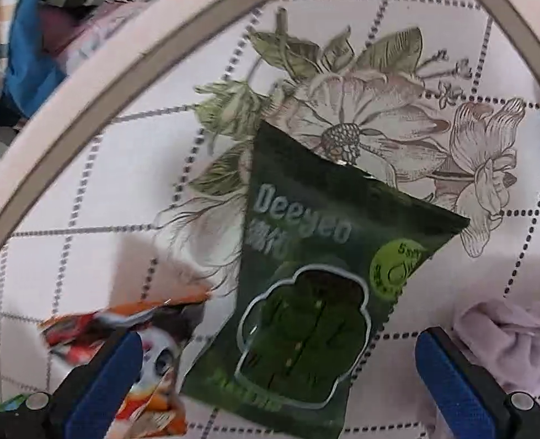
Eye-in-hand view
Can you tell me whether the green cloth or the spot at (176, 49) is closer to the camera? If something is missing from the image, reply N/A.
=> N/A
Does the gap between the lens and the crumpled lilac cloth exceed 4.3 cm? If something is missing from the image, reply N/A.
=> Yep
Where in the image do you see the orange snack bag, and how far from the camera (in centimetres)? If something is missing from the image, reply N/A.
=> (161, 376), 13.2 cm
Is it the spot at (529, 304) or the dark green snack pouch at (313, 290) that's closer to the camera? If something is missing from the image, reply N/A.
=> dark green snack pouch at (313, 290)
